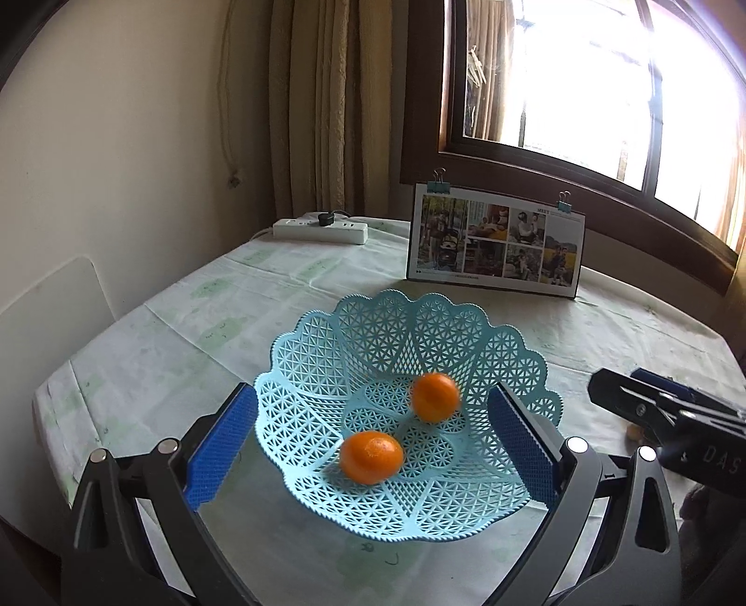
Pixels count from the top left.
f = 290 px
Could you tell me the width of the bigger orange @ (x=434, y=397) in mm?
about 38 millimetres

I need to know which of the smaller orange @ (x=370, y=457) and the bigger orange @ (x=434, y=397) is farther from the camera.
the bigger orange

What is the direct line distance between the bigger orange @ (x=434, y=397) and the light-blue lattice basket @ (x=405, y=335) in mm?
about 82 millimetres

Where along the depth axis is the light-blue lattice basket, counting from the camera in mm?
about 271 millimetres

